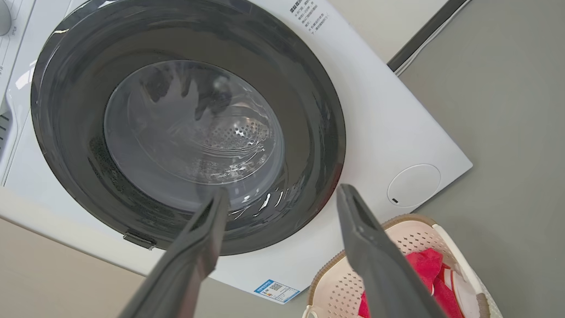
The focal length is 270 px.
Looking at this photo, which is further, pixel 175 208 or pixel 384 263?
pixel 175 208

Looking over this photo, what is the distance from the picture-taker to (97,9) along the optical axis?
0.305 meters

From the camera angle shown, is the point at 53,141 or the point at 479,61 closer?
the point at 53,141

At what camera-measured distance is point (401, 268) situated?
0.221ft

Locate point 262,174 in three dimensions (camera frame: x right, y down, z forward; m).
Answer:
(-0.038, 0.031, 0.516)

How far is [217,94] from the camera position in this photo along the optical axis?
17.42 inches

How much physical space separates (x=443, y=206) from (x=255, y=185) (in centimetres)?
39.4

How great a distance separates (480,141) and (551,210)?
19.3cm

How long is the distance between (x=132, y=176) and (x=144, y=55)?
0.249 m

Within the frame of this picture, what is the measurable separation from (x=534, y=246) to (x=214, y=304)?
1.043 m

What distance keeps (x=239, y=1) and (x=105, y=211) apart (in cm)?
43.5

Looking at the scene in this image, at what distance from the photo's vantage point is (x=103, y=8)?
1.002 feet

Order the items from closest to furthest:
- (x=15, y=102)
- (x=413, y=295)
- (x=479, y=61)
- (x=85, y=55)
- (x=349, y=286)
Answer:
(x=413, y=295)
(x=85, y=55)
(x=15, y=102)
(x=349, y=286)
(x=479, y=61)

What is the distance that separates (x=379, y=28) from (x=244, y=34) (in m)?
0.596

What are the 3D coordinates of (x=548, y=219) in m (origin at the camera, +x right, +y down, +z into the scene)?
(0.420, 0.096, 0.416)

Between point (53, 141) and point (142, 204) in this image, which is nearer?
point (53, 141)

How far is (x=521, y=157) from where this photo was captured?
0.491 metres

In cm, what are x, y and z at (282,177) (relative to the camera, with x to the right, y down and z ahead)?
(0.1, 3.5, 49.6)

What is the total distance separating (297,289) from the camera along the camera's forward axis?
735 millimetres

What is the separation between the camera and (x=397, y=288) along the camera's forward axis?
6.5cm

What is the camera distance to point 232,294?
1030 mm

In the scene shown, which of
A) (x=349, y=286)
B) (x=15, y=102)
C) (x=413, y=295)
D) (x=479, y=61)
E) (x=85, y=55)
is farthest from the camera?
(x=479, y=61)

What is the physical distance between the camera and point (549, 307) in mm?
367
